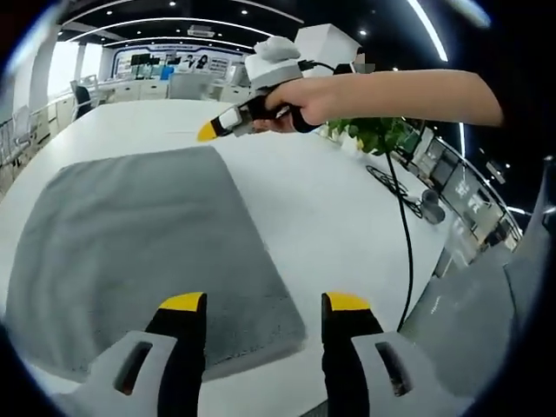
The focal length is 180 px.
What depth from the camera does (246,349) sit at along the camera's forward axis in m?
0.119

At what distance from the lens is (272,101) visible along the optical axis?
0.672ft

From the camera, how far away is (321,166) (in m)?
0.492

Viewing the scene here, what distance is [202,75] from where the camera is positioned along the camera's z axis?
6.093 ft

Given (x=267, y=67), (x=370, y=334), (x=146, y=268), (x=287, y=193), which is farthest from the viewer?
(x=287, y=193)

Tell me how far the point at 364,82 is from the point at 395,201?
511 millimetres

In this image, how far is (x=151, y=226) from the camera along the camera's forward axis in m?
0.182

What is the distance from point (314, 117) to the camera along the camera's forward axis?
0.190 meters

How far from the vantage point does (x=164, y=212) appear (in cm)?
20.4

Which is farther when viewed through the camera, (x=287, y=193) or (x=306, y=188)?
(x=306, y=188)

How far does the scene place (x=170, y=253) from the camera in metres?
0.166

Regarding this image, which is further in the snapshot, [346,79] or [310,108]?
[310,108]

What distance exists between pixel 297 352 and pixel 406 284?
234 mm

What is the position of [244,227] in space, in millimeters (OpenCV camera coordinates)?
(-33, 19, 228)

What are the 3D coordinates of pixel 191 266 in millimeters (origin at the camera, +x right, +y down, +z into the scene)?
(-78, 54, 165)

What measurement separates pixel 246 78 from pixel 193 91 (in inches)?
58.14

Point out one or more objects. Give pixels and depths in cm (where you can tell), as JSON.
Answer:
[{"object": "white round-edged table", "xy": [339, 218], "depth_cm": 31.5}, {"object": "black cable", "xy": [407, 234]}, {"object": "grey terry-cloth towel", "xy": [130, 240], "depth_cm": 15.7}, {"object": "green leafy plant", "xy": [373, 134], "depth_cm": 60.3}]

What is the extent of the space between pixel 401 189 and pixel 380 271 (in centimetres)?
60.8
